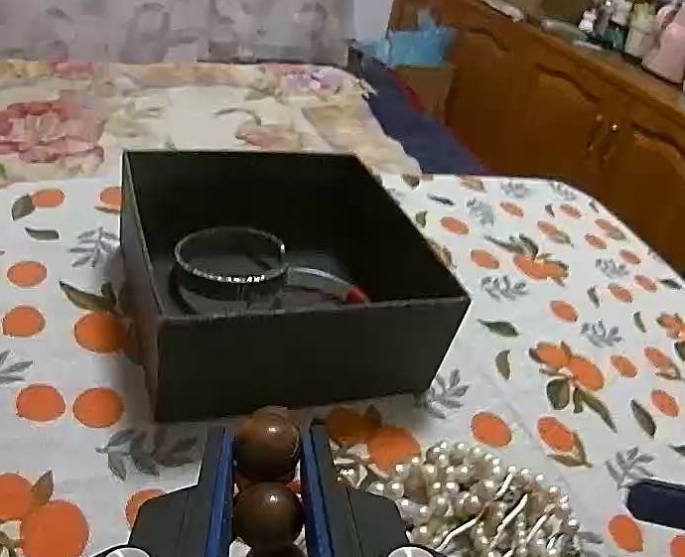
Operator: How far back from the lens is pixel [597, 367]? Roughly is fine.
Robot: 33 centimetres
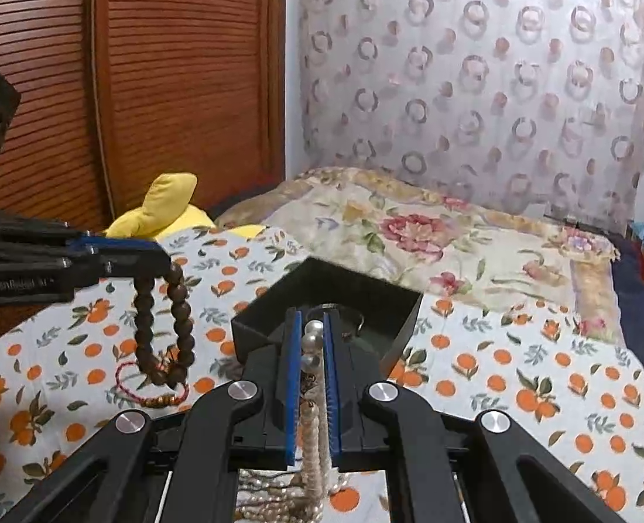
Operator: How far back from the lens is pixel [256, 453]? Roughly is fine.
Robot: 7 centimetres
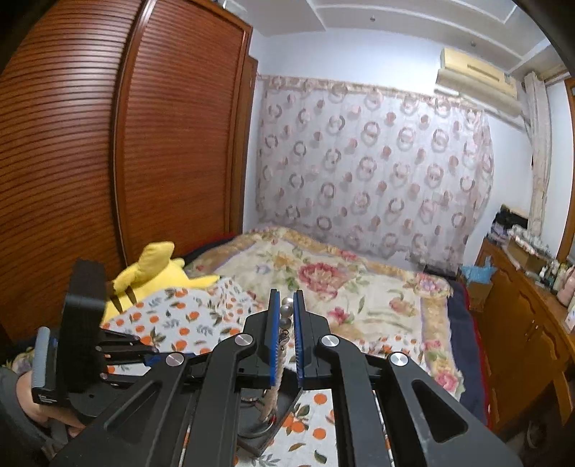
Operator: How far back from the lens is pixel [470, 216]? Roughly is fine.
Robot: 144 centimetres
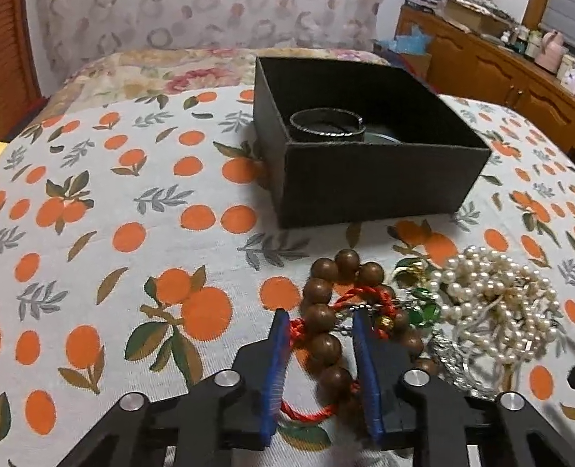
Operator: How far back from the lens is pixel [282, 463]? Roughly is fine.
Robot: 10 centimetres
